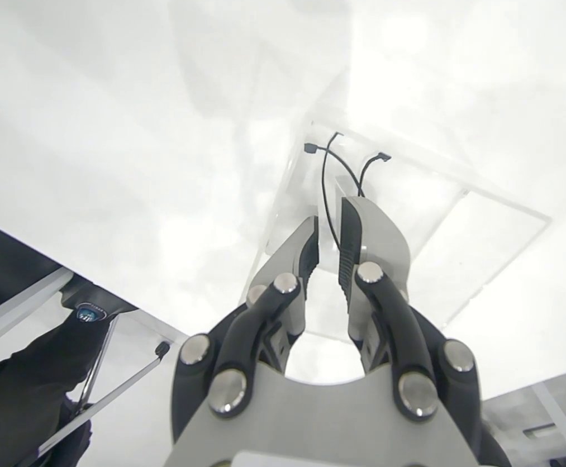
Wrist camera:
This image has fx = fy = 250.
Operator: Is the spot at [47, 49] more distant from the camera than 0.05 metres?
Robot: yes
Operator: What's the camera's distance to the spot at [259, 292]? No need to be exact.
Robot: 0.09 metres
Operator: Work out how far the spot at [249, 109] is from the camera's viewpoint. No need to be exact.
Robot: 0.11 metres
